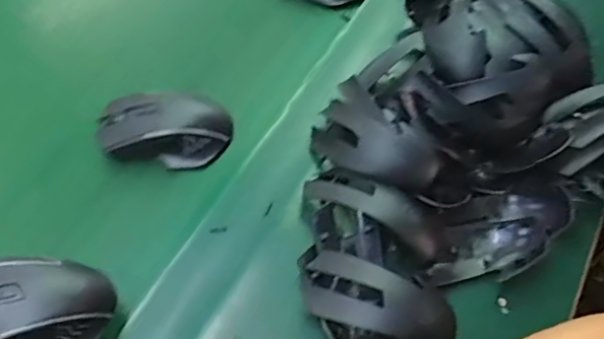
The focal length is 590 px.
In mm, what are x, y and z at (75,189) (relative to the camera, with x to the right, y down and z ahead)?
(-302, 27, 793)

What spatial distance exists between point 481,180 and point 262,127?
0.317 m

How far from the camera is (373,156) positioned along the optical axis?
0.498 metres

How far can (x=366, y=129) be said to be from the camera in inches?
19.70

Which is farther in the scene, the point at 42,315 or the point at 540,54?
the point at 540,54

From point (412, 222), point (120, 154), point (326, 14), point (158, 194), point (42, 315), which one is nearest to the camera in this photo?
point (42, 315)

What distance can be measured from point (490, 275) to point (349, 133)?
6.41 inches

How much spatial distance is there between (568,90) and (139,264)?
0.583m

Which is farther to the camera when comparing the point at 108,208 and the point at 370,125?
the point at 108,208

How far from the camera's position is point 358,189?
477 mm

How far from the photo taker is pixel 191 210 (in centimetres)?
80.3

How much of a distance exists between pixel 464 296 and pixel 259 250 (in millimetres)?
168

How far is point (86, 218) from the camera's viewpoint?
2.639 ft

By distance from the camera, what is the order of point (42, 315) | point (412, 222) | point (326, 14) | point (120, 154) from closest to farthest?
point (42, 315), point (412, 222), point (120, 154), point (326, 14)

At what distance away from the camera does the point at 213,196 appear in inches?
31.52

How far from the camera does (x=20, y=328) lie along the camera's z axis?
0.369 meters

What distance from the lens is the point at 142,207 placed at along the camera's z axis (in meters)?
0.803

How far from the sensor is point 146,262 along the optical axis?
824mm

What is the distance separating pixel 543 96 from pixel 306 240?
0.852 feet

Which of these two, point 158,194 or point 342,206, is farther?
point 158,194

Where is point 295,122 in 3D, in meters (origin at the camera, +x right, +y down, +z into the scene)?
(-0.006, -0.044, 0.553)

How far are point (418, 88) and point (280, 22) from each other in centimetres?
18.9

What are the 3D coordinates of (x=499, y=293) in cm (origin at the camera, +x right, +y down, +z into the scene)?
(15.6, 9.9, 46.9)
